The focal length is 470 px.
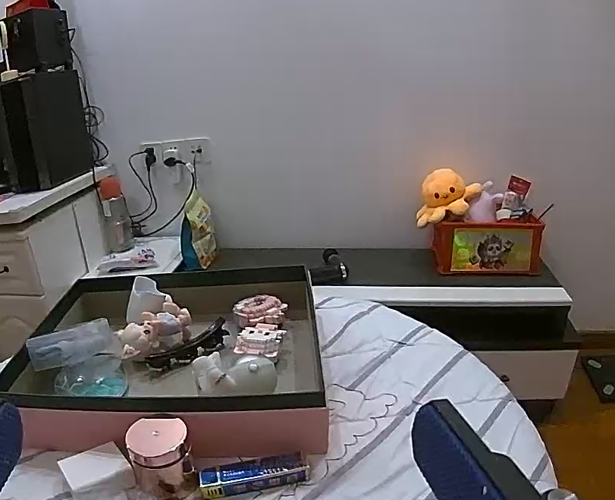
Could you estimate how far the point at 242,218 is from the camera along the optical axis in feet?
5.198

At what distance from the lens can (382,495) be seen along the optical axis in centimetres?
29.2

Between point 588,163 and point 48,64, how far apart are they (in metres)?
1.797

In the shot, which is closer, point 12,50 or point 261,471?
point 261,471

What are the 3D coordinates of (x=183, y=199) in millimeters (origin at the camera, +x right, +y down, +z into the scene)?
(-426, -175, 1571)

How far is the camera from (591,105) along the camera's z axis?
4.297 feet

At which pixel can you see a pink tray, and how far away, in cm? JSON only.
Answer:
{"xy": [249, 432], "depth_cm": 32.3}

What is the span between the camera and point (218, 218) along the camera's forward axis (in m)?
1.594

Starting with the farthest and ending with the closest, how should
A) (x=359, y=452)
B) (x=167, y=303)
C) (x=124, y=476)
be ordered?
(x=167, y=303)
(x=359, y=452)
(x=124, y=476)

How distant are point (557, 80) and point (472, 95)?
31.5cm

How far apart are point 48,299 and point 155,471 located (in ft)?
3.639

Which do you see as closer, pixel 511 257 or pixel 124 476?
pixel 124 476

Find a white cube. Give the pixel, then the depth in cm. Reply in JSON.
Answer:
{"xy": [93, 471], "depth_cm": 28.7}

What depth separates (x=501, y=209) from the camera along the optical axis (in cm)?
135.4

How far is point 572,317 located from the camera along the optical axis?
1.557m

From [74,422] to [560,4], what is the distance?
5.416ft

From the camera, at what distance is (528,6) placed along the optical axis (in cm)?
122.9

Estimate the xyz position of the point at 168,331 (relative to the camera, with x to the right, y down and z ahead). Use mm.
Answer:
(-139, 82, 452)

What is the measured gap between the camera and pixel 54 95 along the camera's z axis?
125.8cm
